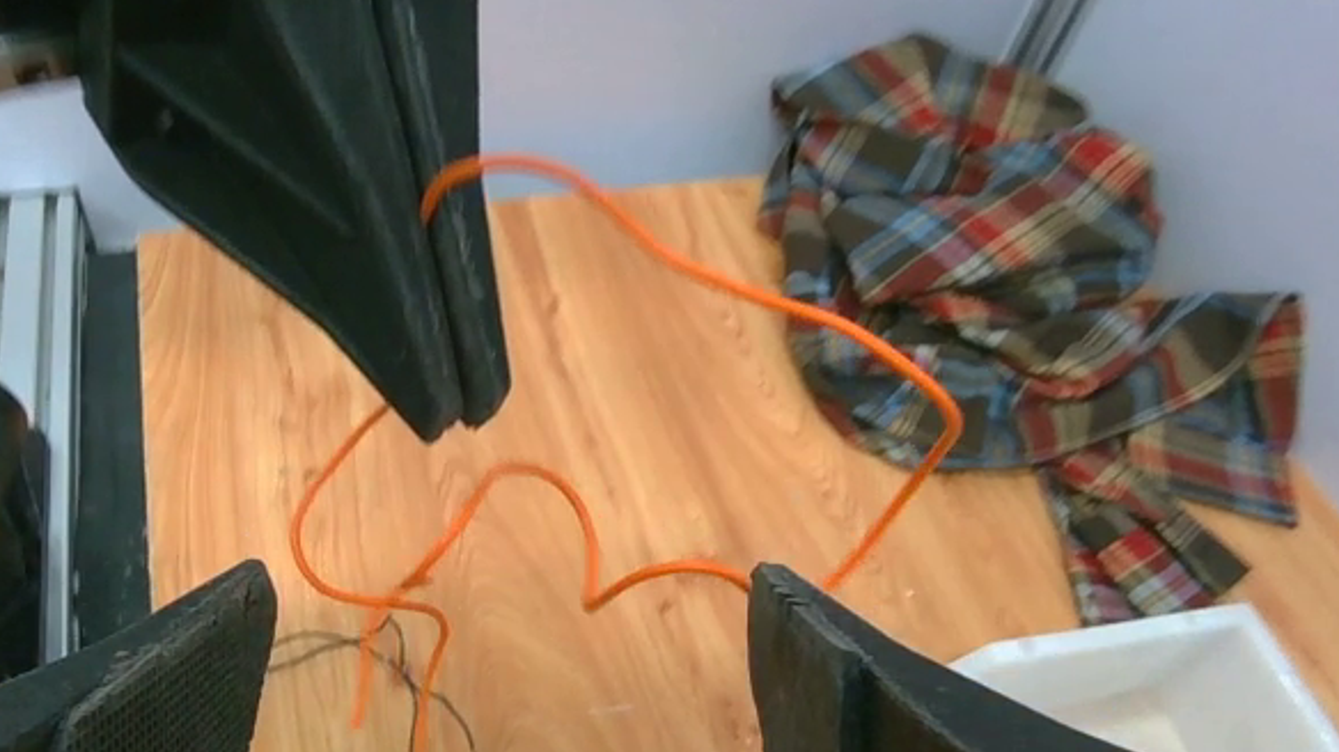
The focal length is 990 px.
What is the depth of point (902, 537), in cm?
56.7
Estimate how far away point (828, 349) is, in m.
0.614
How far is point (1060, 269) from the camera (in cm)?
65.0
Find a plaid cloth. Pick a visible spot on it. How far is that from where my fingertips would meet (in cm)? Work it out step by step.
Where the fingertips would meet: pixel (513, 587), depth: about 14.9 cm
Plaid cloth: pixel (964, 216), depth: about 65.3 cm
Ahead = object depth - fingertip depth = 65.3 - 14.9 = 50.4 cm
Right of the fingertips: about 28.0 cm
Down from the fingertips: about -18.0 cm
Straight-line distance = sqrt(ahead^2 + right^2 + down^2) = sqrt(50.4^2 + 28.0^2 + (-18.0)^2) = 60.4 cm
